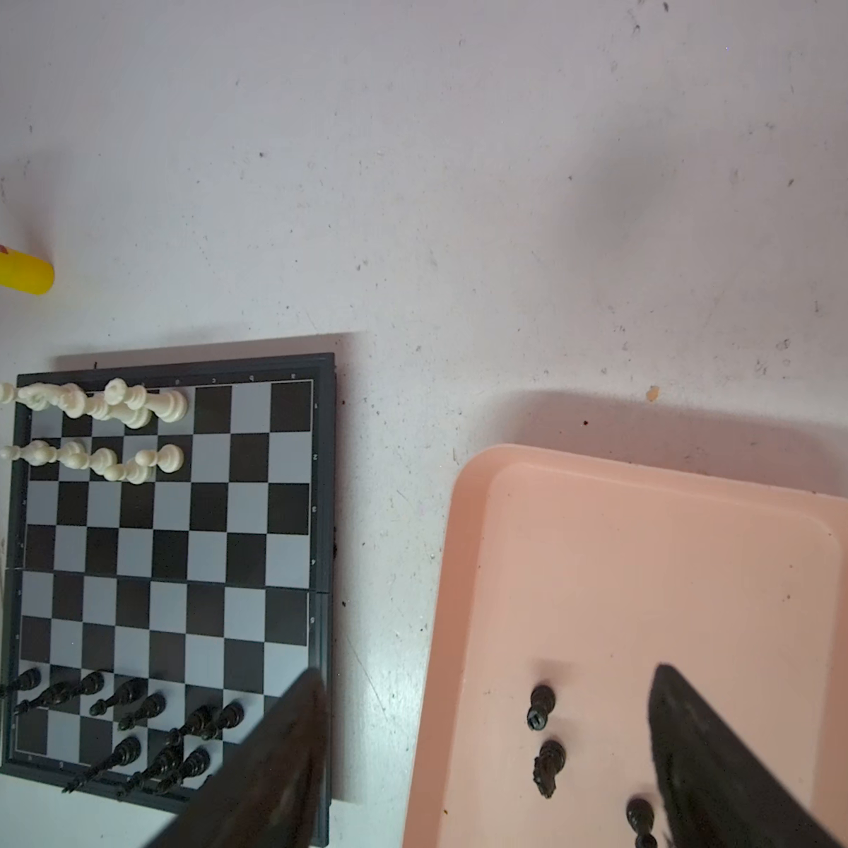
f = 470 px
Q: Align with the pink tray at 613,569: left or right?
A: right
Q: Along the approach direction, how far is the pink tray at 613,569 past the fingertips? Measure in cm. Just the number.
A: 12.0
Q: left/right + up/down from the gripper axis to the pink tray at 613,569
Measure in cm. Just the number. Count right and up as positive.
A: (6.7, -8.2)
